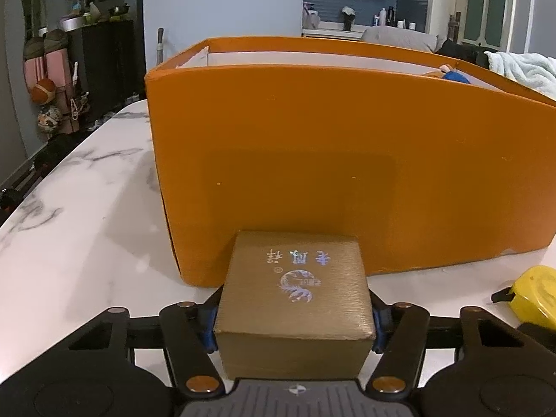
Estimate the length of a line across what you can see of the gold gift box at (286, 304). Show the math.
Physical size ~ 5.3 cm
Edge pixels: (219, 304), (371, 306)
Apparent size = sqrt((371 - 219)**2 + (306 - 304)**2) = 152 px
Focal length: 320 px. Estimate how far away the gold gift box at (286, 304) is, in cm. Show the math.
Depth = focal length * physical size / apparent size = 320 * 5.3 / 152 = 11.2 cm
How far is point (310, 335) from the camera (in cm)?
9.8
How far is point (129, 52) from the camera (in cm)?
267.5
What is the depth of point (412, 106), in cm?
12.3
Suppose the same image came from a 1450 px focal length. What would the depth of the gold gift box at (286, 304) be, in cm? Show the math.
Depth = focal length * physical size / apparent size = 1450 * 5.3 / 152 = 50.6 cm
